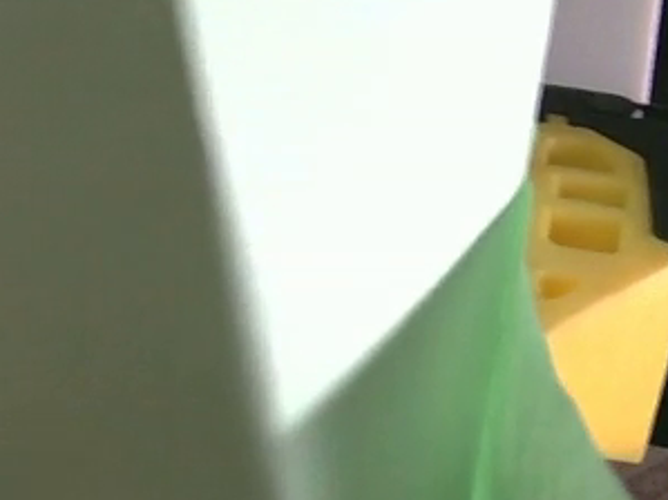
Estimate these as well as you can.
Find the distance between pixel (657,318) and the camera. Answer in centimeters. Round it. 13
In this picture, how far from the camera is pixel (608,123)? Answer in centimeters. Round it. 16
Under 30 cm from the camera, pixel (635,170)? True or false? true
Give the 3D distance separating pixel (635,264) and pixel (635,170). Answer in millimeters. 26
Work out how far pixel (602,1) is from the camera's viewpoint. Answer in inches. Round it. 9
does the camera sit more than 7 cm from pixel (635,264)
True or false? true
